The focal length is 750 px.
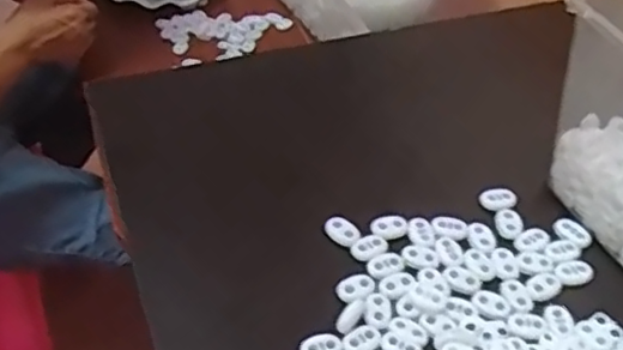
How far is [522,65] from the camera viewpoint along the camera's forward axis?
69.6cm

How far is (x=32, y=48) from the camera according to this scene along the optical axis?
834mm

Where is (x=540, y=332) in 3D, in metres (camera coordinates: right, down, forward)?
(0.128, 0.088, 0.425)

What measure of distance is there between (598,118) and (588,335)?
0.156m

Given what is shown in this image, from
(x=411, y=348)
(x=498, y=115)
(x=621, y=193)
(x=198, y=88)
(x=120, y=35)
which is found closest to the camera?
(x=411, y=348)

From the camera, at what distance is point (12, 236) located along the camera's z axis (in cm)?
89.9

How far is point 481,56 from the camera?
0.688 m

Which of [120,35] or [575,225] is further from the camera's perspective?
[120,35]

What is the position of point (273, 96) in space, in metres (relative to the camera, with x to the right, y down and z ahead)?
(-0.032, -0.066, 0.627)

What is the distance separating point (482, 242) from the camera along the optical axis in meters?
0.468

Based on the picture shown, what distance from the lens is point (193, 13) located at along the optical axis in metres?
0.994

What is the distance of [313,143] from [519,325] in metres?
0.286

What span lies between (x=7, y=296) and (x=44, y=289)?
0.045 m

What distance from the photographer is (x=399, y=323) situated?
1.390ft

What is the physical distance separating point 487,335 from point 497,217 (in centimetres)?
9.2

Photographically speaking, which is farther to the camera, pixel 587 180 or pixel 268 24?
pixel 268 24

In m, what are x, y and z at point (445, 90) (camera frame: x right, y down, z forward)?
(0.122, -0.078, 0.688)

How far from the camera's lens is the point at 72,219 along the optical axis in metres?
0.927

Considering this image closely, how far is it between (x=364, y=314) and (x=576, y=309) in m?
0.124

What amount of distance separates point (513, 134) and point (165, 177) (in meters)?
0.327

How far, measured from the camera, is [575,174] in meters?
0.480

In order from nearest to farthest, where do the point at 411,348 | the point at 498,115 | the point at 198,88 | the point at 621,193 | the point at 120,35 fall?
the point at 411,348, the point at 621,193, the point at 198,88, the point at 498,115, the point at 120,35

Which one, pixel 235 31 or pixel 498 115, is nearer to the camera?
pixel 498 115
